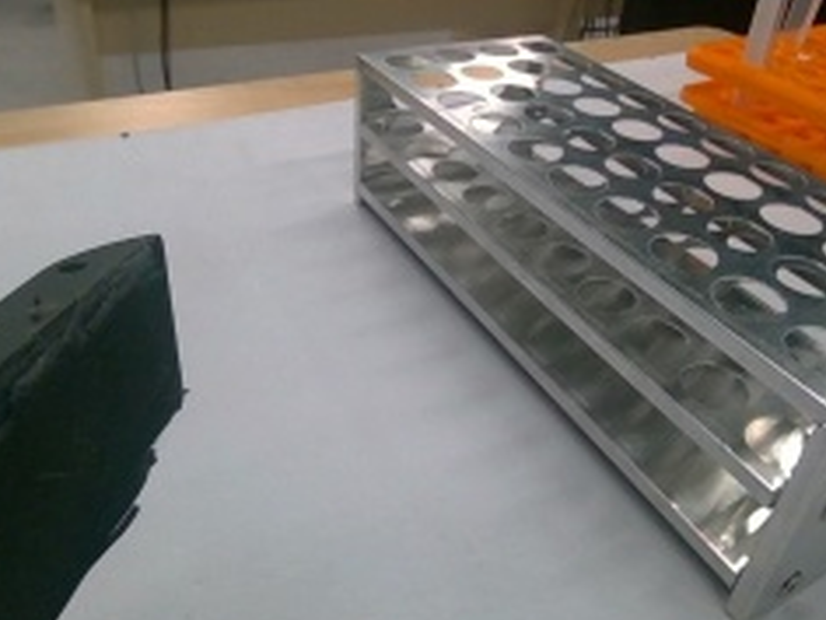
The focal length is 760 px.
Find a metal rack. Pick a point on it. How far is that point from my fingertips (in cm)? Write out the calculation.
Where the fingertips would meet: pixel (535, 262), depth ~ 11.2 cm
Metal rack: pixel (701, 292), depth ~ 19.2 cm
Ahead = object depth - fingertip depth = 19.2 - 11.2 = 8.0 cm
Right of the fingertips ~ 4.9 cm
Down from the fingertips ~ 0.9 cm
Distance = sqrt(ahead**2 + right**2 + down**2) = sqrt(8.0**2 + 4.9**2 + 0.9**2) = 9.4 cm
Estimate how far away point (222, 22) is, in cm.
156.5
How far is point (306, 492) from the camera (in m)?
0.222
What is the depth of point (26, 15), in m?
2.643
